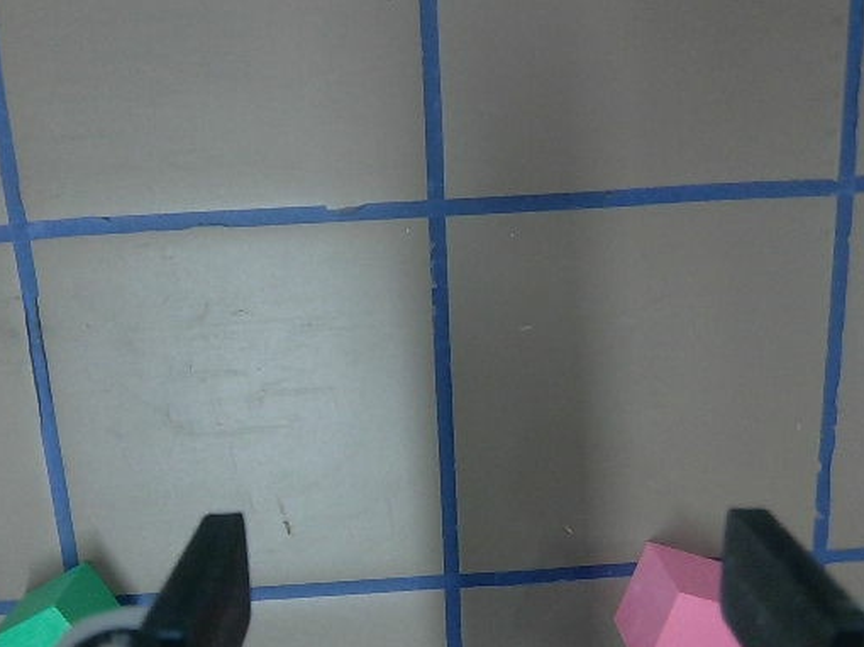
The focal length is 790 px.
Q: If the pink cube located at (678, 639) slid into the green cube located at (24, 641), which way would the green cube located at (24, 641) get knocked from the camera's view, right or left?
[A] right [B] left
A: [B]
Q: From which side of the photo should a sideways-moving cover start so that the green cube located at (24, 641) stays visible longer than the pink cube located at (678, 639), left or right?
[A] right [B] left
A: [A]
